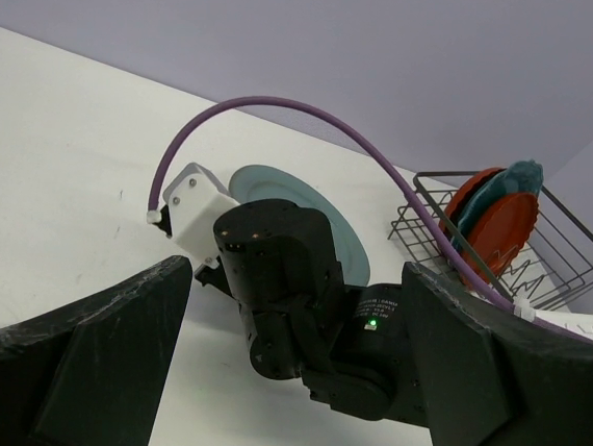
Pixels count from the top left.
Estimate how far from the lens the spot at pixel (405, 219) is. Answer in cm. 67.8 cm
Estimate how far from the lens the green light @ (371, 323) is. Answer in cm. 25.1 cm
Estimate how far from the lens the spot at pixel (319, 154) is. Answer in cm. 72.6 cm
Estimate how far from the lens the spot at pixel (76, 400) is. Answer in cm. 8.1 cm
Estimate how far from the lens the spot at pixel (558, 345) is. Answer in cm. 7.1 cm
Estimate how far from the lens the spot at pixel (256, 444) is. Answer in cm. 35.5 cm
